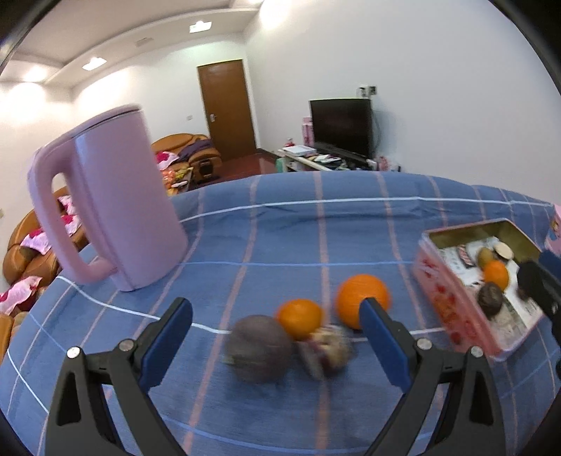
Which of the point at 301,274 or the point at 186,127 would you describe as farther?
the point at 186,127

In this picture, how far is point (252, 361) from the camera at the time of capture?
113mm

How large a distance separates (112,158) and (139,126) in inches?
2.10

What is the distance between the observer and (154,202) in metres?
0.23

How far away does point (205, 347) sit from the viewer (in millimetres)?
162

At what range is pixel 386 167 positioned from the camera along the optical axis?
48.65 inches

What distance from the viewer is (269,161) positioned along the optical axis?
11.886ft

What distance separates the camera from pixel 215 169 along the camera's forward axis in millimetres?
3036

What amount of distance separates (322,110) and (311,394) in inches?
78.08

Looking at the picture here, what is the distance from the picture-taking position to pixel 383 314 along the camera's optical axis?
89 mm

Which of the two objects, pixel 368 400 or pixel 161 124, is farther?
pixel 161 124

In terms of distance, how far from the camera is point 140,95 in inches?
106.43

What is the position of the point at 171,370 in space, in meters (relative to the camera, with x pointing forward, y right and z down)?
(0.142, -0.086, 0.110)

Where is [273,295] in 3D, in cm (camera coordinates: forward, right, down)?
(20.6, -0.1, 5.5)

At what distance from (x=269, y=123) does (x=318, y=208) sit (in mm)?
3573

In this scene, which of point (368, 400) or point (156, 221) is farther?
point (156, 221)

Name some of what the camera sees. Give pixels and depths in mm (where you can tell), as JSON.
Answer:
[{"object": "dark purple fruit", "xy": [258, 347], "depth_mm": 118}, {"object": "blue checked cloth", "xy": [316, 239], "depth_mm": 261}, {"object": "larger orange", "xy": [358, 299]}, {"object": "tray", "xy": [452, 309], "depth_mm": 129}, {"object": "tall pink kettle", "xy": [109, 218], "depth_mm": 184}]

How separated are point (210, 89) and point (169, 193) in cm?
301.2
